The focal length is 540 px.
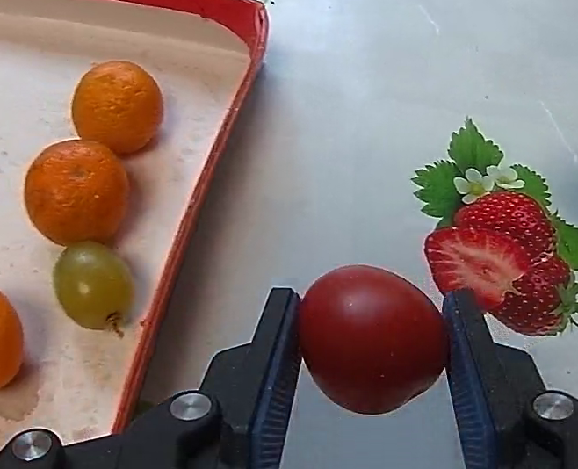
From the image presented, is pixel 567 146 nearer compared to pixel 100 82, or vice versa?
pixel 100 82

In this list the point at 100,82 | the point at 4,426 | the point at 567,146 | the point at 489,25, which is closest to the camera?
the point at 4,426

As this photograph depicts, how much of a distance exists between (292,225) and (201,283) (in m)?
0.04

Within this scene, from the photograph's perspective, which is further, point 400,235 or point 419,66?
point 419,66

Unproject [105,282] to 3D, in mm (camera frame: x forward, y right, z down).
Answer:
(156, -55, 15)

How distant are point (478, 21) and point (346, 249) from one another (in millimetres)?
155

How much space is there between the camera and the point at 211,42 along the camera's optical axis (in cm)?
22.9

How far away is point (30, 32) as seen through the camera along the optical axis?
9.22 inches

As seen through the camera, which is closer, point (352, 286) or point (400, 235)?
point (352, 286)

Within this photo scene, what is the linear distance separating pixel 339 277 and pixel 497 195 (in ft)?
0.38

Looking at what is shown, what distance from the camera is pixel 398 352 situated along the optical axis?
0.11 meters

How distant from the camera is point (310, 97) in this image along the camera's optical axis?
0.731ft

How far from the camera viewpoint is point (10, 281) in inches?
6.86

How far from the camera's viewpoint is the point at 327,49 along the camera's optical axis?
23.7cm

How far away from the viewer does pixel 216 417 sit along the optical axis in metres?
0.08

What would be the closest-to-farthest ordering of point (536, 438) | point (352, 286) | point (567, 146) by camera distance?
point (536, 438), point (352, 286), point (567, 146)

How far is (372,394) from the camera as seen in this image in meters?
0.11

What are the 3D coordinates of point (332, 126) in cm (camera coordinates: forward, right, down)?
(21.5, 1.7, -4.3)

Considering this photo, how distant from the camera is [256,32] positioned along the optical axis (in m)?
0.20

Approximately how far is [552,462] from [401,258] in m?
0.12

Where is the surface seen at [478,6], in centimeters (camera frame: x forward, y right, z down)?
(26.1, 10.1, -12.3)

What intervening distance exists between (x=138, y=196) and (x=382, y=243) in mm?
90
